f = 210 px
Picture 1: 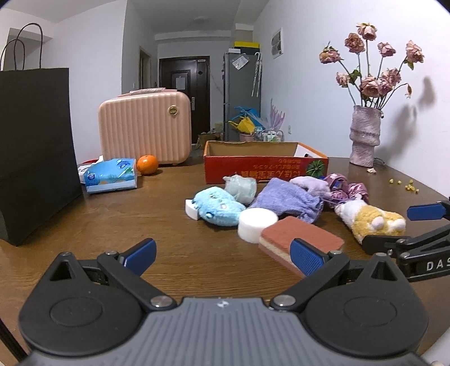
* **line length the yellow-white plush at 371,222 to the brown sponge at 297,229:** 117 mm.
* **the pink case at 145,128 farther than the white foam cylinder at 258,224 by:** 305 mm.
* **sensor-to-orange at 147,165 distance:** 566 mm.
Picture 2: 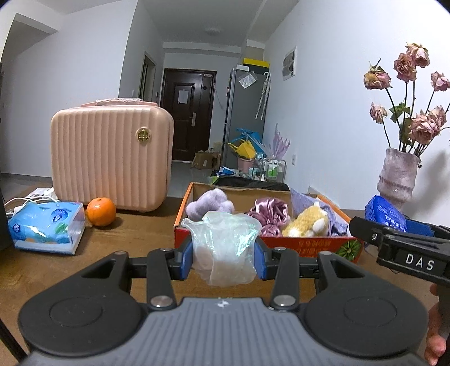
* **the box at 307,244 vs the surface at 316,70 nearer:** The box at 307,244.
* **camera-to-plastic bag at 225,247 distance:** 125 mm.
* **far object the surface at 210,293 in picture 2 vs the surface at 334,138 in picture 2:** The surface at 334,138 in picture 2.
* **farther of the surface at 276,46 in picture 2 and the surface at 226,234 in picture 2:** The surface at 276,46 in picture 2.
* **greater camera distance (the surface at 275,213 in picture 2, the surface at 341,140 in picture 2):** The surface at 341,140 in picture 2.
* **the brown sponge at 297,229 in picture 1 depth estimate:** 273 mm.
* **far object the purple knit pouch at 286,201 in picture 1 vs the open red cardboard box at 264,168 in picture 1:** The open red cardboard box.
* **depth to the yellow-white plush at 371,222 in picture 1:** 249 mm.
